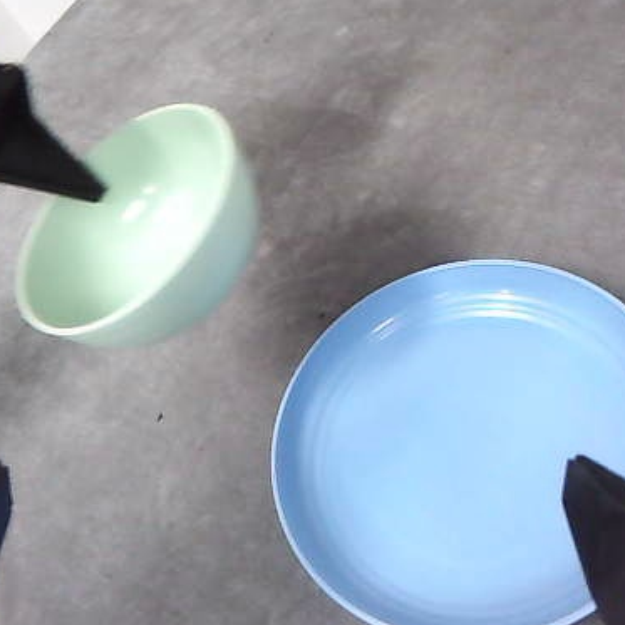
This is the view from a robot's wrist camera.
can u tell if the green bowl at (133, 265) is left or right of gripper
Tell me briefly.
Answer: For the green bowl, it's left.
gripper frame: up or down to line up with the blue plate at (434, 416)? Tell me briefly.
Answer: It's down in the gripper's frame.
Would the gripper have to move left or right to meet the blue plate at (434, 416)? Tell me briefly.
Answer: Right, as far as I can tell.
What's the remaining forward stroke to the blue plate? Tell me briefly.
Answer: That'd be 24.2 centimeters.
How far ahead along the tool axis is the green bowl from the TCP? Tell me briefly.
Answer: Still 30.1 centimeters.
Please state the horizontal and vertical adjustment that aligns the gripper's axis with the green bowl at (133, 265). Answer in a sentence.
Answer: It's 8.7 centimeters left and 6.3 centimeters down in the gripper's frame.
